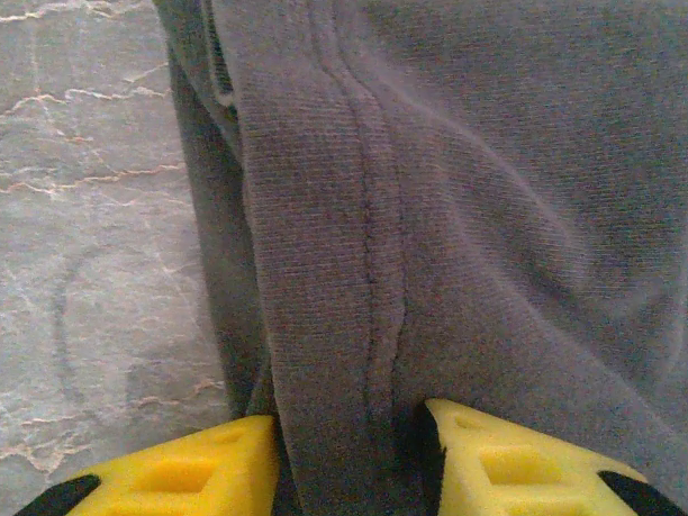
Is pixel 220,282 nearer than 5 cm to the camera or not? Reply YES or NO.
NO.
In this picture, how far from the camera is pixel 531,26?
9.7 cm.
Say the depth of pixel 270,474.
8.6 cm.
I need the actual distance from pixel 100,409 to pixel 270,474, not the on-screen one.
3.7 cm.
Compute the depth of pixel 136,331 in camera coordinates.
9.0 cm.
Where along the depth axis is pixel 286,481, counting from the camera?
9.4 cm.
